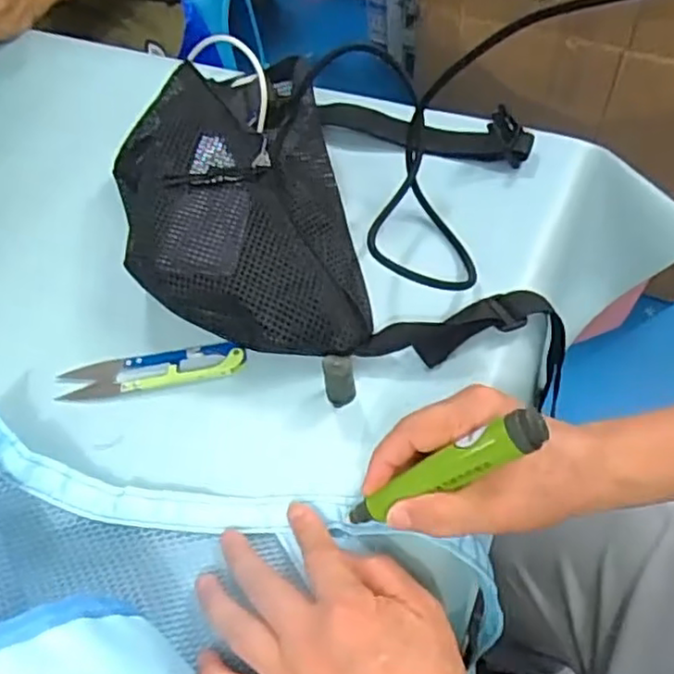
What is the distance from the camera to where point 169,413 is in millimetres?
403

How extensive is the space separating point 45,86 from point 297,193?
32.4cm

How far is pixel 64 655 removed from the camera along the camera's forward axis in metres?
0.26

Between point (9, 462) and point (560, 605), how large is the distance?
15.93 inches

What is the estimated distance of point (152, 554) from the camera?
1.151ft

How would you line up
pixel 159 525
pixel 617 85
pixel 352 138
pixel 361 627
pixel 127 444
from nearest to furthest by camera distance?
pixel 361 627 → pixel 159 525 → pixel 127 444 → pixel 352 138 → pixel 617 85

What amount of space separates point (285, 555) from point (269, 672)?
63mm

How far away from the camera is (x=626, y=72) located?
38.96 inches

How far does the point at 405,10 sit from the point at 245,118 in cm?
126.6

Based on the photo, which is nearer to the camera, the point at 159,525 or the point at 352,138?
the point at 159,525

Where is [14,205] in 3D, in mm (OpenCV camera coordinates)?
(-260, -106, 534)

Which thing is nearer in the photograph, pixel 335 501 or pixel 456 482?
pixel 456 482

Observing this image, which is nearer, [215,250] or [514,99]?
[215,250]

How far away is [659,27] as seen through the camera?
3.044ft

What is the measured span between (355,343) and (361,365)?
0.048 ft

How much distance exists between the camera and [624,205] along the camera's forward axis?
0.53 metres

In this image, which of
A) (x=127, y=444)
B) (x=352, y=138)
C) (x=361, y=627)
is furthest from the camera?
(x=352, y=138)

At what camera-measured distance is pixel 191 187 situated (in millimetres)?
430

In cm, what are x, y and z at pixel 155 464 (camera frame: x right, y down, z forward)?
(-10.6, 7.4, 38.4)

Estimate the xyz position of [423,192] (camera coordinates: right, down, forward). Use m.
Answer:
(0.061, -0.102, 0.466)

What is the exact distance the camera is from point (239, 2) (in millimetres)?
1388

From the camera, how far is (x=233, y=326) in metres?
0.41

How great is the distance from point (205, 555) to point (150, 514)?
3.8 centimetres
